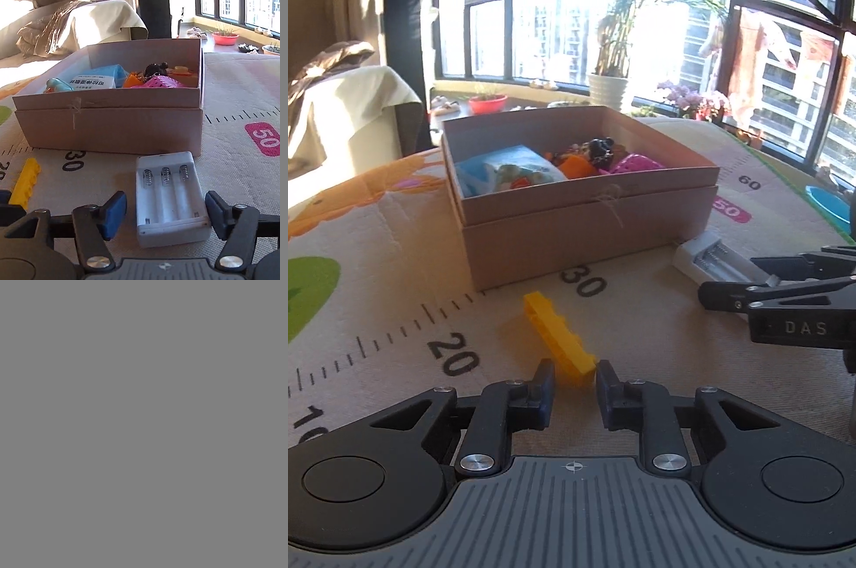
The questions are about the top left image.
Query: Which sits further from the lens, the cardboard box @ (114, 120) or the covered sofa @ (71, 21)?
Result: The covered sofa
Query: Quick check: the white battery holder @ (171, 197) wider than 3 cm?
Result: Yes
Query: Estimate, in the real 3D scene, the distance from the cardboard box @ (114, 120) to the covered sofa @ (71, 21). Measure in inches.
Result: 32.5 in
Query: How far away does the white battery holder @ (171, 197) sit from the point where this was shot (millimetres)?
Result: 138 mm
